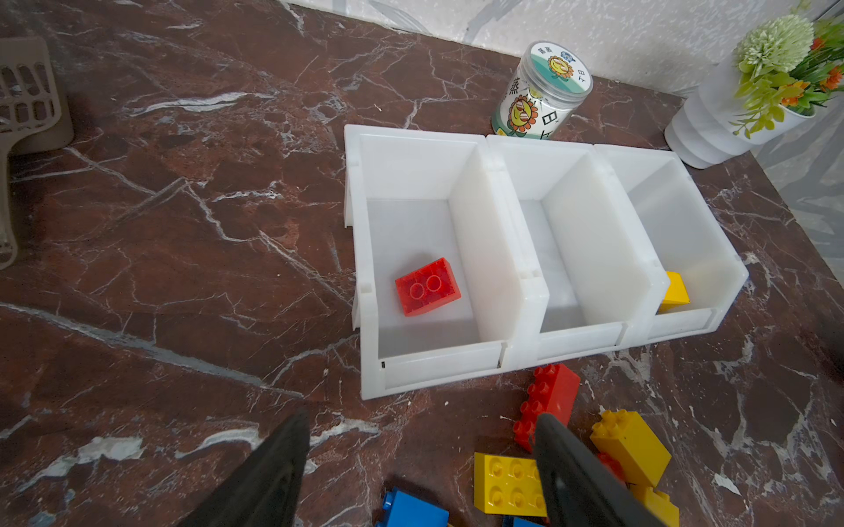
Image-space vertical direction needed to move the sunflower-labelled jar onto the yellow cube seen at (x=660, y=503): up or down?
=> down
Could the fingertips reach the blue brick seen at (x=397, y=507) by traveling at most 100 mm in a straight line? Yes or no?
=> No.
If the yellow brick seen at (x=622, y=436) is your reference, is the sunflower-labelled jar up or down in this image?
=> up
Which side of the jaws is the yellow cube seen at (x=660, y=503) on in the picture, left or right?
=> right
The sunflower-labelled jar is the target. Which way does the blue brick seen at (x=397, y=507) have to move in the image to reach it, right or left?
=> right
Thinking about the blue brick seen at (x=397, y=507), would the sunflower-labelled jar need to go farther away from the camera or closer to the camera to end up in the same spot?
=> closer
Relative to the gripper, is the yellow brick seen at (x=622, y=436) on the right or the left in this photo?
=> right
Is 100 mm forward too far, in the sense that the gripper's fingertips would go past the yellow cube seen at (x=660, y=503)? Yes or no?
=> Yes.
